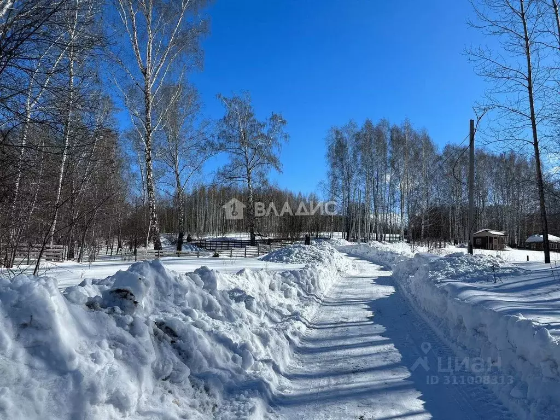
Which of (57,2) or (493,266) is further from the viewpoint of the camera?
(493,266)

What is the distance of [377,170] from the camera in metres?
35.0

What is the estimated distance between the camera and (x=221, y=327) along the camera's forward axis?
4.41 metres

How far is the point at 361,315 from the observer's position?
719cm

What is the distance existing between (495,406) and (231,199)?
46494mm

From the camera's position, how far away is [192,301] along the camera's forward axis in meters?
4.77

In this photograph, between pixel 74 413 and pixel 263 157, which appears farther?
pixel 263 157

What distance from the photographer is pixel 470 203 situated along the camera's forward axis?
13.8 m

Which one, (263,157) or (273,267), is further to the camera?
(263,157)

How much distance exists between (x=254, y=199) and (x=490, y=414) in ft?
87.6

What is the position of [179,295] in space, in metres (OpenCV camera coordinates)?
(-1.41, 1.20, 4.66)

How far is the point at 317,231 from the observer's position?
180ft

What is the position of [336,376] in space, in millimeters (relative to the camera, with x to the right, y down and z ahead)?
(700, 2080, 4129)

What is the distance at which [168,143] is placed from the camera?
68.2 ft

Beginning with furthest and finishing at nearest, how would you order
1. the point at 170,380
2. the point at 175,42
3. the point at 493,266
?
1. the point at 175,42
2. the point at 493,266
3. the point at 170,380

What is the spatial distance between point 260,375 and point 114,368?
1.71 meters

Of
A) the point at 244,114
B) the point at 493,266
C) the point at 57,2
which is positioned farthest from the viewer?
the point at 244,114

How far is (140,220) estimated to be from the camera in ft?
93.9

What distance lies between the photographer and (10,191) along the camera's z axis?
5.05 m

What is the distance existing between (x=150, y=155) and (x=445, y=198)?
33.6 metres

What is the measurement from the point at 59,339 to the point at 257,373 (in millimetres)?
2173

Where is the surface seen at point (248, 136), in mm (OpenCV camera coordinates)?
(-2368, -5498, 24891)

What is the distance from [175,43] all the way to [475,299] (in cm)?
1603
